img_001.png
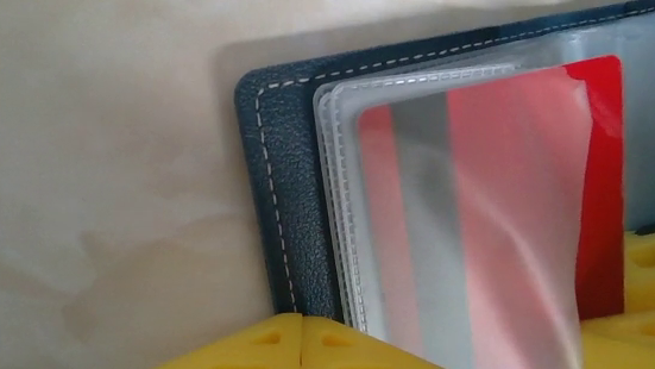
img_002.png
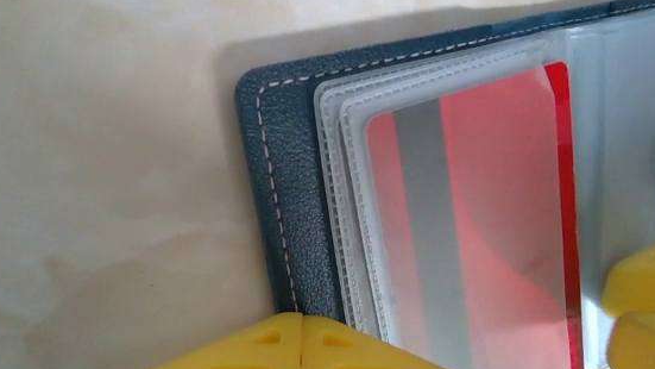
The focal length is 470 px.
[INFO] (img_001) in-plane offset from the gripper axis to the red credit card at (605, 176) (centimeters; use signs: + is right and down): [6.4, -2.8]
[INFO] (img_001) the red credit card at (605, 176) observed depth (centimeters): 9.7
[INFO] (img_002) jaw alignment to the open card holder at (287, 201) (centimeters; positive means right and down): [-0.3, -2.8]
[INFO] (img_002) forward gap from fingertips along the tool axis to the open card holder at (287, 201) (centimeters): 0.6
